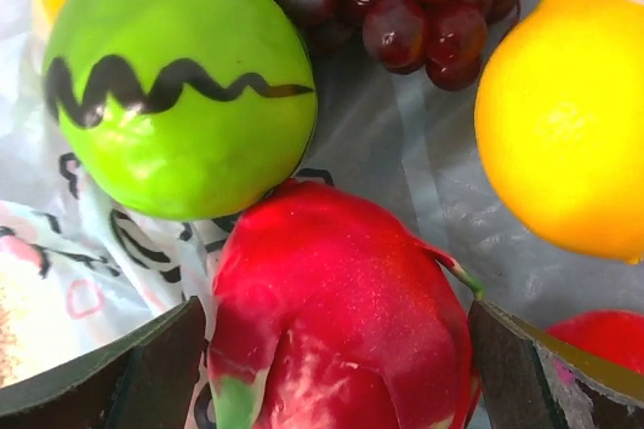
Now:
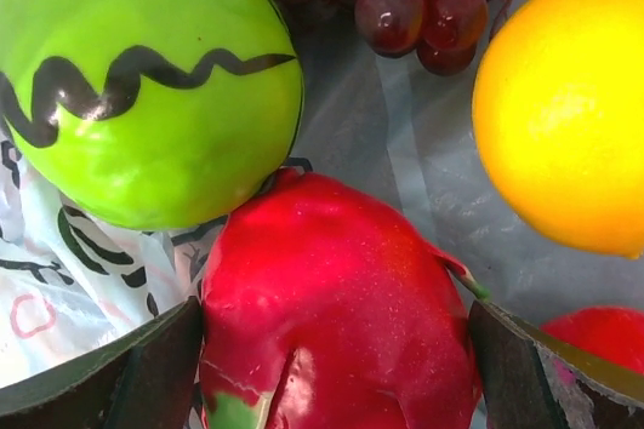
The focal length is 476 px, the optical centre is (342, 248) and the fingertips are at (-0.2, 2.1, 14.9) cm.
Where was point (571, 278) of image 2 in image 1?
[581, 285]
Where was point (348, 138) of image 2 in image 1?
[366, 152]
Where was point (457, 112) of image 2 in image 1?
[468, 126]
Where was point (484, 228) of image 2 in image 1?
[494, 236]
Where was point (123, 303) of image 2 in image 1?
[161, 295]
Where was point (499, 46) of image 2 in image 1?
[496, 61]
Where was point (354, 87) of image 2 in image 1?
[371, 105]
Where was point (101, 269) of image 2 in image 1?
[143, 264]
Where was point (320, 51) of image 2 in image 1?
[340, 73]
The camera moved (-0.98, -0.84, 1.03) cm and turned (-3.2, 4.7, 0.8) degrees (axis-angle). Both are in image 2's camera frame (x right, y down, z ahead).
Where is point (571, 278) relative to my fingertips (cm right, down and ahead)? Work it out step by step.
Same point in image 1: (581, 285)
Lens distortion: small
Without the rotation = (581, 285) rotated by (3.2, -4.7, -0.8) degrees = (534, 255)
Disparity in x = 534 - 571 = -37 px
Pixels from centre = 534 - 342 = 192 px
Depth = (focal length * move right - pixels from centre * move ahead) / disparity = (476 * (-0.98) - 192 * 1.03) / (-37) = (-466.48 - 197.76) / (-37) = -664.24 / (-37) = 18.0 cm
Right of the camera = (x - centre x) * depth / focal length = (571 - 342) * 18.0 / 476 = 8.7 cm
Down from the camera = (y - centre y) * depth / focal length = (278 - 248) * 18.0 / 476 = 1.1 cm
Offset = (right, down, depth) - fingertips = (8.7, 1.1, 18.0) - (-0.2, 2.1, 14.9) = (8.9, -1.0, 3.1) cm
Would closing now pinch that exact spot? no
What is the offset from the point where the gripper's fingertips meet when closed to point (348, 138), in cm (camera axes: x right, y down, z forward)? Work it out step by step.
Same point in image 1: (366, 152)
Lens distortion: small
Without the rotation = (366, 152) rotated by (3.2, -4.7, -0.8) degrees = (325, 124)
Disparity in x = 325 - 348 = -23 px
Pixels from centre = 325 - 342 = -17 px
Depth = (focal length * move right - pixels from centre * move ahead) / disparity = (476 * (-0.98) - (-17) * 1.03) / (-23) = (-466.48 - (-17.51)) / (-23) = -448.97 / (-23) = 19.5 cm
Right of the camera = (x - centre x) * depth / focal length = (348 - 342) * 19.5 / 476 = 0.2 cm
Down from the camera = (y - centre y) * depth / focal length = (138 - 248) * 19.5 / 476 = -4.5 cm
Offset = (right, down, depth) - fingertips = (0.2, -4.5, 19.5) - (-0.2, 2.1, 14.9) = (0.4, -6.6, 4.6) cm
Would closing now pinch that exact spot? no
